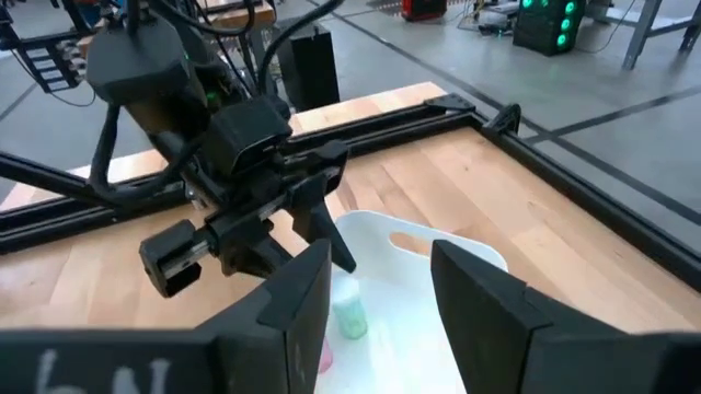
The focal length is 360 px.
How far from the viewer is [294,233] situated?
1.357ft

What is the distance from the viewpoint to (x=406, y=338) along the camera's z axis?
0.297 meters

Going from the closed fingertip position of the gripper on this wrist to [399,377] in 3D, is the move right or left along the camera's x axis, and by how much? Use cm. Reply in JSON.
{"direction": "right", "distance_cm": 2.7}

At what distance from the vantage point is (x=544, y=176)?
439mm

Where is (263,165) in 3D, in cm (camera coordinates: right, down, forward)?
(-6.7, -2.5, 27.3)

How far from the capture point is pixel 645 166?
1746 millimetres

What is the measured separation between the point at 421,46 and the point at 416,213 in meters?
3.549

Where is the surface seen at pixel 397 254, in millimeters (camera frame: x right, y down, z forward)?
(42, 51, 318)

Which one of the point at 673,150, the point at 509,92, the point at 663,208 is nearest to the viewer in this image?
the point at 663,208

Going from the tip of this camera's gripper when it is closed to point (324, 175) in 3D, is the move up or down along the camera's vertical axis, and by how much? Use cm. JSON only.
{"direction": "up", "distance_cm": 3.7}

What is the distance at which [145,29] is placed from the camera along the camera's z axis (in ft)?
0.752

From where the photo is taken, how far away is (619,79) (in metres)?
2.542

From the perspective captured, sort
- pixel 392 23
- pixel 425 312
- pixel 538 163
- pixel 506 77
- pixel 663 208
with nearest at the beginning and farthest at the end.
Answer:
pixel 425 312 < pixel 538 163 < pixel 663 208 < pixel 506 77 < pixel 392 23

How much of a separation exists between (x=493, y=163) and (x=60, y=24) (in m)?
1.989

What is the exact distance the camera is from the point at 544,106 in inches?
91.97

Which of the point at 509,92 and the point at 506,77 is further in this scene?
the point at 506,77

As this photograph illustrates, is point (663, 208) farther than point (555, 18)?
No

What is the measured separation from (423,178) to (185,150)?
0.992 feet

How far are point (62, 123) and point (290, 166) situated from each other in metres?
3.167

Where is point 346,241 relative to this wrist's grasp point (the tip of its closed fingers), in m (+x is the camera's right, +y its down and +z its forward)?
(-0.014, 0.020, 0.209)

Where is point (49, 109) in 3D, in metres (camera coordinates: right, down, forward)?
(-2.436, -0.713, 2.851)

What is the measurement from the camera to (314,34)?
2.172 m

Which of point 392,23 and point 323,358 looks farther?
point 392,23

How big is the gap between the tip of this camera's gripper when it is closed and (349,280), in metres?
0.170

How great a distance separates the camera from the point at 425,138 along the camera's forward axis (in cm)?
54.8

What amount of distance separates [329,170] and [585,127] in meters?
2.298

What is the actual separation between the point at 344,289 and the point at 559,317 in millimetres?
213
